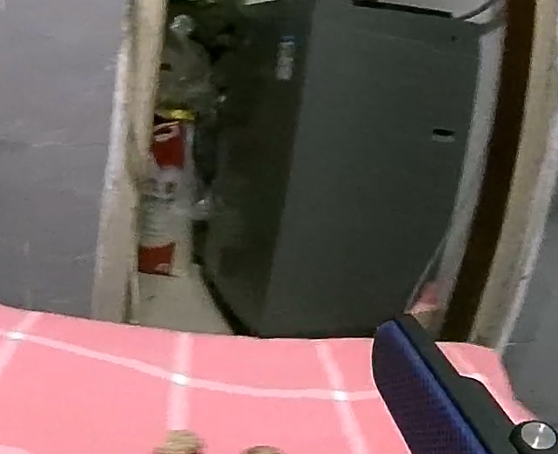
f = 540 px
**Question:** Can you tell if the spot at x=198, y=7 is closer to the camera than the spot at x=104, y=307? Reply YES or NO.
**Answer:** NO

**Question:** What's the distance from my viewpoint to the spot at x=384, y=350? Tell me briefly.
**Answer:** Measured from the camera, the spot at x=384, y=350 is 115 mm away.

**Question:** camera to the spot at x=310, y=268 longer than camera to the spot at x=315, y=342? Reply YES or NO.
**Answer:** YES

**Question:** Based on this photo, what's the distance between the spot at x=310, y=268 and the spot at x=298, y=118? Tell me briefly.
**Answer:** distance from the spot at x=310, y=268 to the spot at x=298, y=118 is roughly 343 mm

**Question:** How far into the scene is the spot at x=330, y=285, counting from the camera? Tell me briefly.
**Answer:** Measured from the camera, the spot at x=330, y=285 is 1263 mm away.

